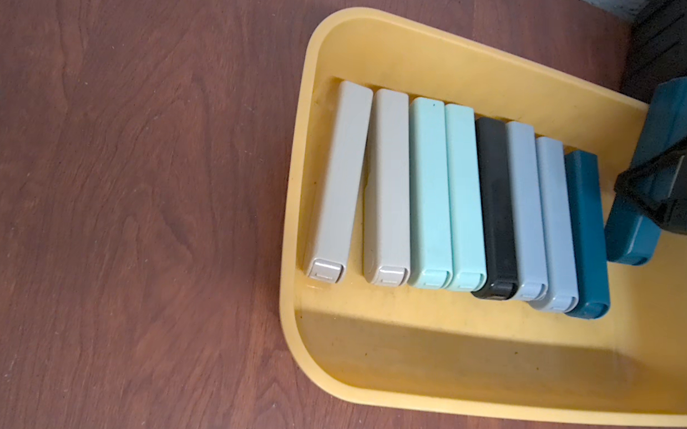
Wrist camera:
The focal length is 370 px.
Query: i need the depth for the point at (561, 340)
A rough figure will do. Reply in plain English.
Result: The depth is 33 centimetres.
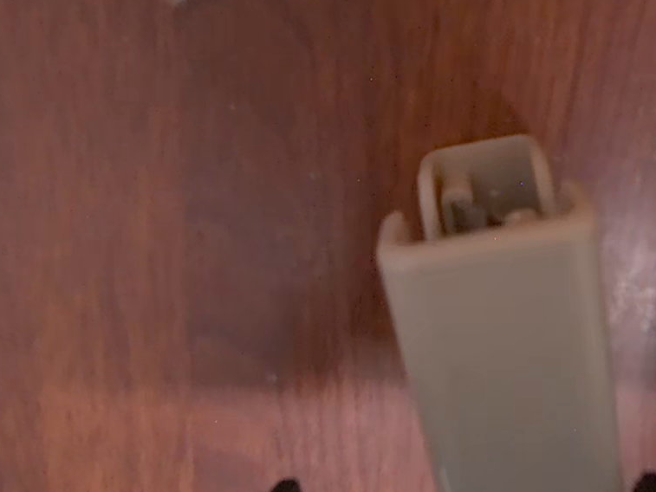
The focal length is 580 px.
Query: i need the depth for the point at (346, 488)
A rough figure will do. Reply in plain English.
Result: The depth is 13 centimetres.
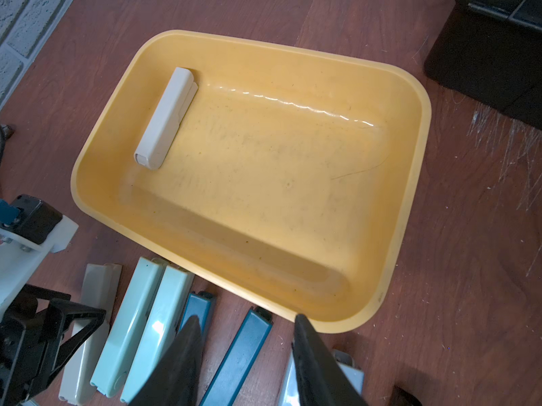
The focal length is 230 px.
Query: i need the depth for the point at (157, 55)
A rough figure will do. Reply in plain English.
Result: The depth is 30 centimetres.
